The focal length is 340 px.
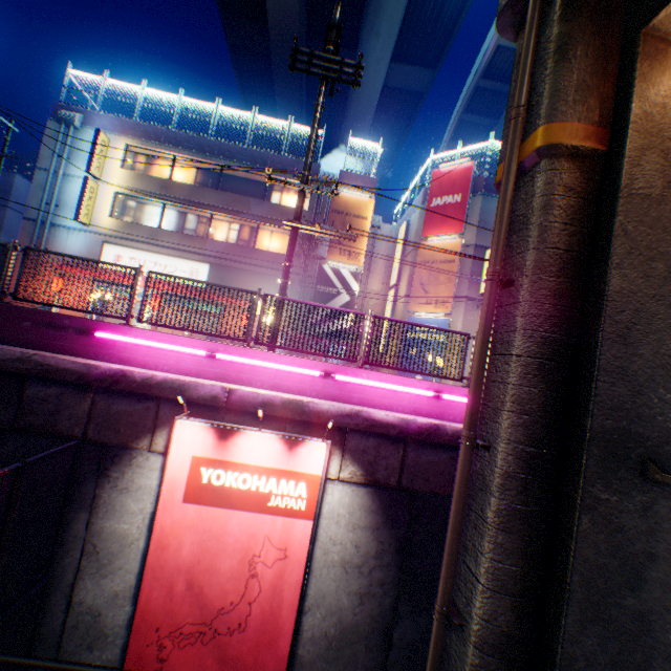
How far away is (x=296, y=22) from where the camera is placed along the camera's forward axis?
78.9 feet

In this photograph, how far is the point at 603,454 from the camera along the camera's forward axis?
4289 mm

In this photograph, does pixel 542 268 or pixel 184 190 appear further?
pixel 184 190

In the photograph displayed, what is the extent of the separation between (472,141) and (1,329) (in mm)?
38565

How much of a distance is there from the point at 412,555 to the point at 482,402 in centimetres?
365

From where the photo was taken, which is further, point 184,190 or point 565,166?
point 184,190

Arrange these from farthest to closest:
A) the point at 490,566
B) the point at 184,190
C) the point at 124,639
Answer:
1. the point at 184,190
2. the point at 124,639
3. the point at 490,566

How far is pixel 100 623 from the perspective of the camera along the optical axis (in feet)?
20.0

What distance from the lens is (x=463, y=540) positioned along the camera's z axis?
520cm

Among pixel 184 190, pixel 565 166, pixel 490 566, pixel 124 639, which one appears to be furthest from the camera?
pixel 184 190

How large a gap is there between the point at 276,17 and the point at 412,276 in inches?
838

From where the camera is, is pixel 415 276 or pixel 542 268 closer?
pixel 542 268

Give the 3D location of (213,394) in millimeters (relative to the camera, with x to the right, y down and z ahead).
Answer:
(-2288, 1110, 6285)

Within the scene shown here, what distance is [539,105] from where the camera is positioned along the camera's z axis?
5176mm

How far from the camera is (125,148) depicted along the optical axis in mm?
19750

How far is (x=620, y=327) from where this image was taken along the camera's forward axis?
14.4 ft

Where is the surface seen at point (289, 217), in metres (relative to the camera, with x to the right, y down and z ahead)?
(-2.79, -7.21, 20.50)

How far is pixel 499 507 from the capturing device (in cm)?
462

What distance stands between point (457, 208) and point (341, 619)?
19552mm

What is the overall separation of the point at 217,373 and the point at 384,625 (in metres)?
5.95

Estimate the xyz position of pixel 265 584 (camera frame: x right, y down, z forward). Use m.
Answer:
(-1.20, 4.27, 5.76)

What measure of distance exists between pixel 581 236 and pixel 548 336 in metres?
1.54

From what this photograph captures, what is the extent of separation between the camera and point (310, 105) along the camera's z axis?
111 feet
